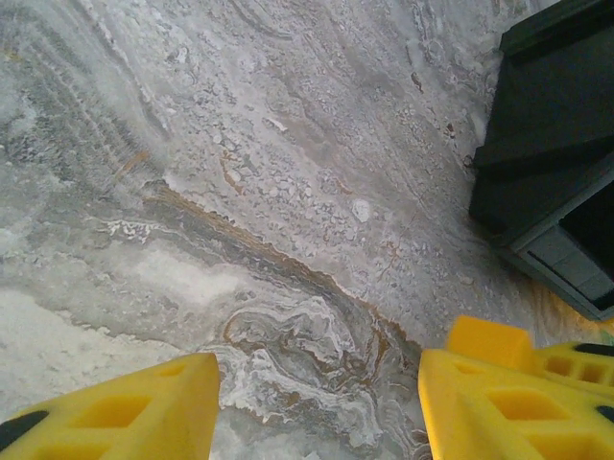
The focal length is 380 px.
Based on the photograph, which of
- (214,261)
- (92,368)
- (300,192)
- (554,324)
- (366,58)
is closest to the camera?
(92,368)

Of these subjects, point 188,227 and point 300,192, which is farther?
point 300,192

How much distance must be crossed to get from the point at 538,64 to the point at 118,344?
9.90 inches

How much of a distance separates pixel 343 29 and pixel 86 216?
5.36 inches

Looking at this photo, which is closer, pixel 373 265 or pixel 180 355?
pixel 180 355

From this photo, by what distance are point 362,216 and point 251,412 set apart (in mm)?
92

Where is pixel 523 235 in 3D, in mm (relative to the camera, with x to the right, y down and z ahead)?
(100, 2, 176)

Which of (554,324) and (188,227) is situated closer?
(188,227)

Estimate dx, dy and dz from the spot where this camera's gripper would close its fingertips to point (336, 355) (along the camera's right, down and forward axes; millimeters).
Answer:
(9, 17, 65)

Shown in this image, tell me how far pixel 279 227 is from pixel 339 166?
4.1 cm

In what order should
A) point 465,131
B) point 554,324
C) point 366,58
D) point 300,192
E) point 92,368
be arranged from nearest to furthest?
point 92,368 < point 300,192 < point 366,58 < point 465,131 < point 554,324

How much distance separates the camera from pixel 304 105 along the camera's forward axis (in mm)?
158

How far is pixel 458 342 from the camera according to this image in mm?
162

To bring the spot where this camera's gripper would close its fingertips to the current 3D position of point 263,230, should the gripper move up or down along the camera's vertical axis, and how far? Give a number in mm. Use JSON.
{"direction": "up", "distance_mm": 35}

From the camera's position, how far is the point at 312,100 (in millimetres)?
160

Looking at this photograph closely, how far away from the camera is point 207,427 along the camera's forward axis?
0.085m

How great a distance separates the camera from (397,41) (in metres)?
0.194

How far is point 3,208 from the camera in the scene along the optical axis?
10.0 centimetres

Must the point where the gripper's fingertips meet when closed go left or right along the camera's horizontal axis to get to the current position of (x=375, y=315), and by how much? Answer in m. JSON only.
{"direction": "right", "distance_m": 0.028}

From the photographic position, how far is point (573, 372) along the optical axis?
0.152 metres

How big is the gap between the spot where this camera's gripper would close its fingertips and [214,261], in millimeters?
58

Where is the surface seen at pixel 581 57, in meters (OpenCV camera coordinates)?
(0.140, -0.090, 0.193)

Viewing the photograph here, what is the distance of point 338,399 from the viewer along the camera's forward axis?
0.157m

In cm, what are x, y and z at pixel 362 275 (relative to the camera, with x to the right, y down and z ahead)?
(2.3, 2.0, 16.9)

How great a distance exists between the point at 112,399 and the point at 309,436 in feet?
0.324

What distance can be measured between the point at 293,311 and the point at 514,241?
0.367ft

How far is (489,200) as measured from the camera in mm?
203
